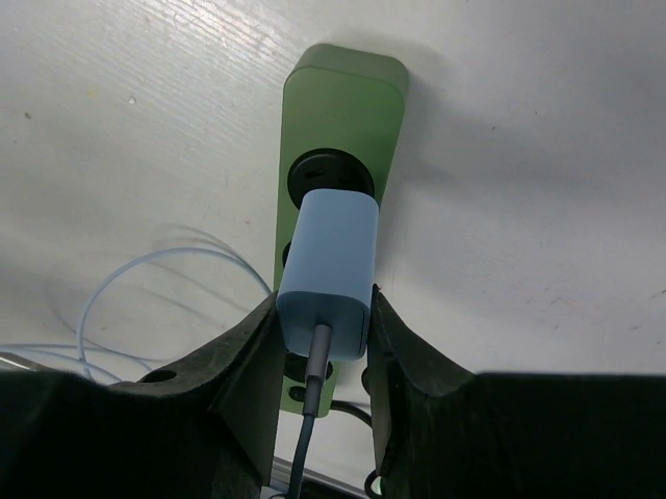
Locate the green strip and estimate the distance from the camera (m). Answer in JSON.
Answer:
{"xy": [340, 99], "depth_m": 0.146}

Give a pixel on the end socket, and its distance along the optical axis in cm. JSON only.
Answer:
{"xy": [325, 172], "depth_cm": 16.4}

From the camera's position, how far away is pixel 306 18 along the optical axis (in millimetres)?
157

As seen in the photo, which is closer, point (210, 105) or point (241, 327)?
point (241, 327)

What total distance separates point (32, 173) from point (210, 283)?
0.388 feet

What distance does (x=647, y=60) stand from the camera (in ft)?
0.482

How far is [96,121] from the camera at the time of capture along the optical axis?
0.663 ft

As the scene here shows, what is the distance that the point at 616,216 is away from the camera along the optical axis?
18.9 cm

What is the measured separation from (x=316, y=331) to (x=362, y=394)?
3.44 inches

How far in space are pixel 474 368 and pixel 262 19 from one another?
0.244 m

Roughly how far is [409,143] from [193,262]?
155 mm

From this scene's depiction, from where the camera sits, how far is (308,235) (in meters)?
0.133

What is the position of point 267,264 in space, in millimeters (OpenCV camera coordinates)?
(-44, 10, 247)

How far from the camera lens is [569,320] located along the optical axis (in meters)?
0.236

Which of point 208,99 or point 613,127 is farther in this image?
point 208,99

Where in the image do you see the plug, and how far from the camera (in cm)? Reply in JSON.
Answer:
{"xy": [331, 272], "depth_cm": 12.5}

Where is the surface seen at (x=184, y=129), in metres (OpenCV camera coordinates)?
(-0.076, -0.057, 0.197)

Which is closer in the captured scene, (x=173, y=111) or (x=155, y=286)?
(x=173, y=111)

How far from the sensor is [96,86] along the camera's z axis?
0.190 m

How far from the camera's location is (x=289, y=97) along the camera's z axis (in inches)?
5.88
